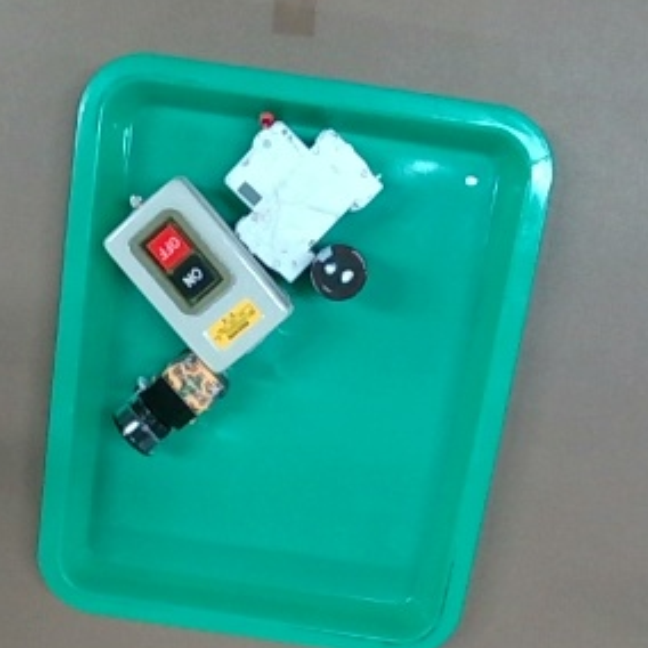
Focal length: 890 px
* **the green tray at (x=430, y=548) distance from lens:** 21.9 inches
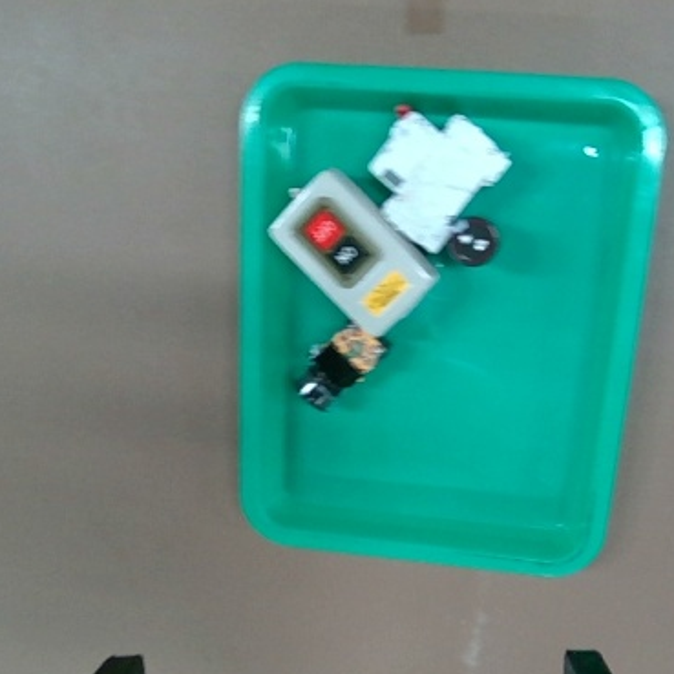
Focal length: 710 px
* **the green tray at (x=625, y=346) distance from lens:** 17.9 inches
